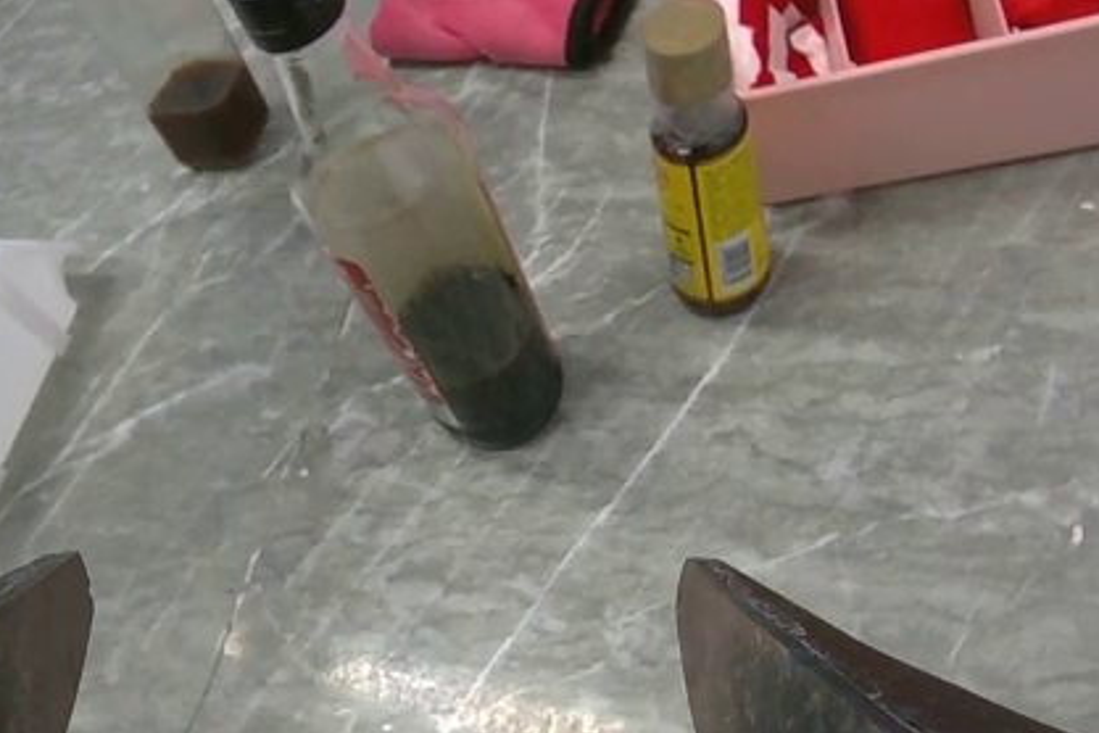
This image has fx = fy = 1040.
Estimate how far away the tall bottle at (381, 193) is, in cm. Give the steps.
Real size ≈ 6.1 cm
Edges: (317, 235), (468, 138)
Size in pixels = √((468 - 317)² + (235 - 138)²) = 179 px
Distance from the camera = focal length × real size / size in pixels = 1040 × 6.1 / 179 = 35.4 cm
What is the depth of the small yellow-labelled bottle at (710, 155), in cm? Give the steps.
Real size ≈ 3.5 cm
Edges: (658, 165), (751, 148)
Size in pixels = √((751 - 658)² + (165 - 148)²) = 95 px
Distance from the camera = focal length × real size / size in pixels = 1040 × 3.5 / 95 = 38.3 cm
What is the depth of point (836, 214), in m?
0.477
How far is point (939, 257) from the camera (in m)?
0.451
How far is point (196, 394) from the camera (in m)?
0.563
